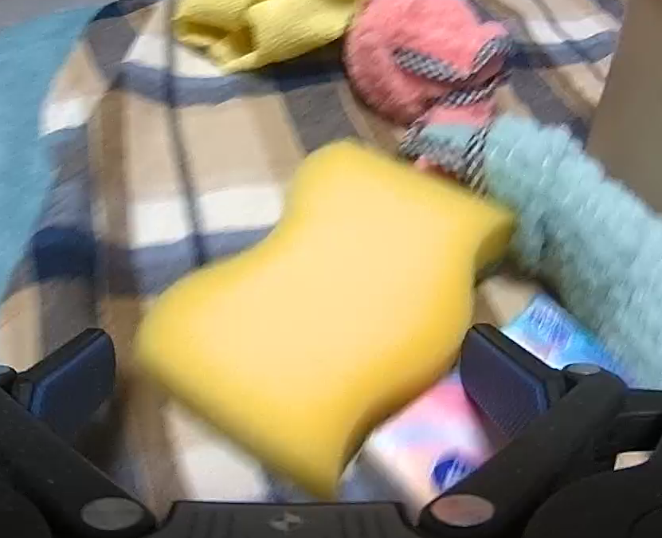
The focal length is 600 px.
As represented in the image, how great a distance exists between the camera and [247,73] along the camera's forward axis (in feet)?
0.696

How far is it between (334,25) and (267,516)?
177 mm

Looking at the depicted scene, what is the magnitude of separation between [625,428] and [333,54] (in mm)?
176

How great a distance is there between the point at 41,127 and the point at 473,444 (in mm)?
166

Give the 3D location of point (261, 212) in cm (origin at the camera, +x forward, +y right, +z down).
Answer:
(17.6, -2.1, -1.7)

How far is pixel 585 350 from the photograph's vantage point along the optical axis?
0.140 m

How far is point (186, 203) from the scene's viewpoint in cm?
17.5

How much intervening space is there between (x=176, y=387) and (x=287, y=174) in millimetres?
84

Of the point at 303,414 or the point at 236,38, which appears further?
the point at 236,38

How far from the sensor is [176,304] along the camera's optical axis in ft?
0.427

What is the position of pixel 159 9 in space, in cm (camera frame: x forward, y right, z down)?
(21.5, -6.8, -10.3)

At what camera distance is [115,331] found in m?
0.146

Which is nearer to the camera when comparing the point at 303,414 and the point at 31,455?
the point at 31,455

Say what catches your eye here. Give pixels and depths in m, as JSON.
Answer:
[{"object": "teal fluffy cloth", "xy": [604, 247], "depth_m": 0.136}, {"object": "colourful packet", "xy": [452, 438], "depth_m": 0.124}, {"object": "yellow sponge", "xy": [325, 303], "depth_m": 0.133}, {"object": "plaid blanket", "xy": [150, 151], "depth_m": 0.184}, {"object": "pink fuzzy cloth", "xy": [405, 56], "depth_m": 0.182}]

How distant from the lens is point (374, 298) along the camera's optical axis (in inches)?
5.26

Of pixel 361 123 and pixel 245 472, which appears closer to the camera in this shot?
pixel 245 472

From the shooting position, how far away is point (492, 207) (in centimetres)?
14.9

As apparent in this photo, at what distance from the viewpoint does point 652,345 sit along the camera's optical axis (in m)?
0.131
